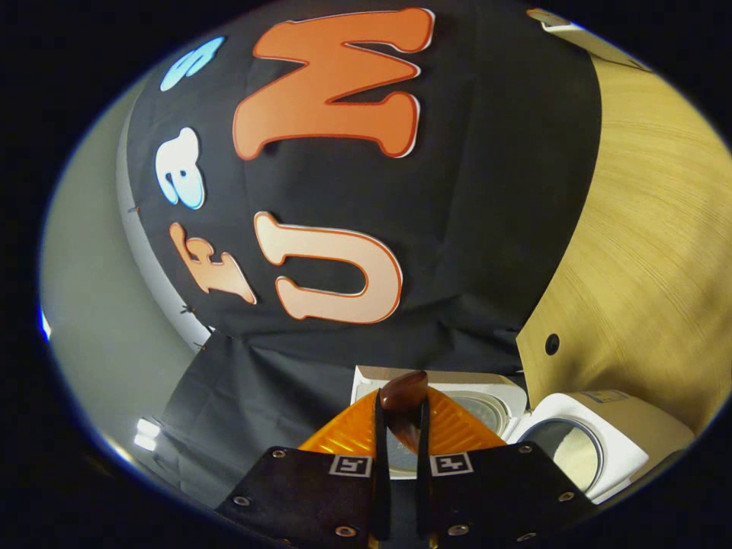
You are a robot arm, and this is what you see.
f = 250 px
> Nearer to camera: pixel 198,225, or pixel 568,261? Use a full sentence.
Of pixel 568,261 and pixel 198,225, the one nearer the lens is pixel 568,261.
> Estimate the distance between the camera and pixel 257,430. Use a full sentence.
The estimated depth of pixel 257,430 from the camera is 664 mm.
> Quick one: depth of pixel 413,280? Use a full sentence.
The distance between the camera and pixel 413,280 comes out to 484 mm.
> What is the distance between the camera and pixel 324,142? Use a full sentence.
The distance between the camera and pixel 324,142 comes out to 323 mm.
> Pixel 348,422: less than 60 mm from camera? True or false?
False.
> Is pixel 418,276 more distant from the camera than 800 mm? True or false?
False.
